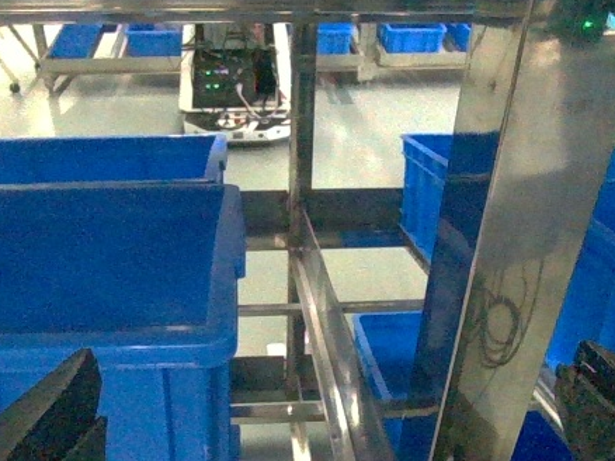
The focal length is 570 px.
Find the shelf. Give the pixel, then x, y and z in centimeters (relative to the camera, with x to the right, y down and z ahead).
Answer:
[521, 228], at (6.8, -0.1, 18.4)

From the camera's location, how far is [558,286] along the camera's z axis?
19.7 cm

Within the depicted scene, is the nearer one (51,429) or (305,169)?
(51,429)

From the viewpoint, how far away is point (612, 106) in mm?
161

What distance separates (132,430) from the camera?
13.06 inches

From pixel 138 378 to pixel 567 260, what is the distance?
0.760 ft

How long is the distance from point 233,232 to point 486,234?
339 millimetres

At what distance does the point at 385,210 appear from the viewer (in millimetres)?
1055

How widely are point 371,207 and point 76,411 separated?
982 millimetres

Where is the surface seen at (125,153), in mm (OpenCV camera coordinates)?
(-301, -127, 931)

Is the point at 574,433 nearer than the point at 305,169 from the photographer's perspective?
Yes

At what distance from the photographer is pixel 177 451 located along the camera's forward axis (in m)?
0.34

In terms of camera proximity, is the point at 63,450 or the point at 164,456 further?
the point at 164,456

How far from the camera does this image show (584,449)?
98mm

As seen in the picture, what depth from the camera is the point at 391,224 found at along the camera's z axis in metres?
1.06

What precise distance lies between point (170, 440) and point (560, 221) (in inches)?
10.09

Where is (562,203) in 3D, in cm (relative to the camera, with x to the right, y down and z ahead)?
(7.9, -0.9, 17.9)

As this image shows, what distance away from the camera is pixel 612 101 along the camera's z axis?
16.0 cm
